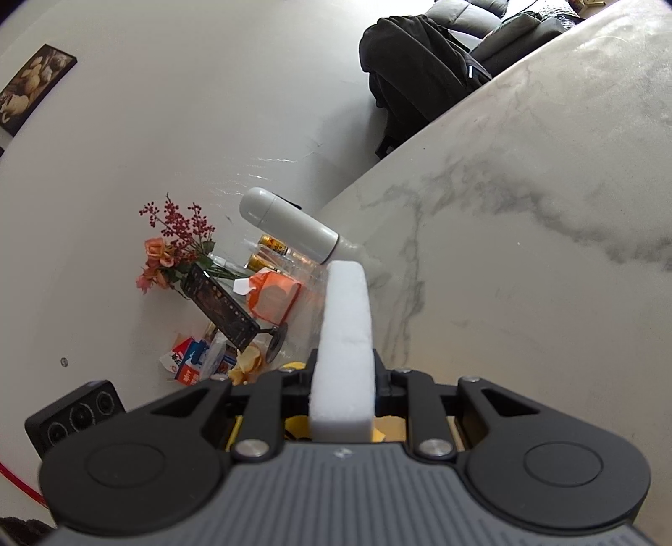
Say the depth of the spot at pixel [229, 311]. 0.502 m
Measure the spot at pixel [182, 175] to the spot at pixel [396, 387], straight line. 1.004 m
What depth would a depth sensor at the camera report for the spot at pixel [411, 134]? 0.960 m
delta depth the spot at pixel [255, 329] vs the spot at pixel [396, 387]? 0.405 m
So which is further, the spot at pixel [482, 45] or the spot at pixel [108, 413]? the spot at pixel [482, 45]
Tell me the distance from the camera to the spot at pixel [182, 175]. 0.856 m
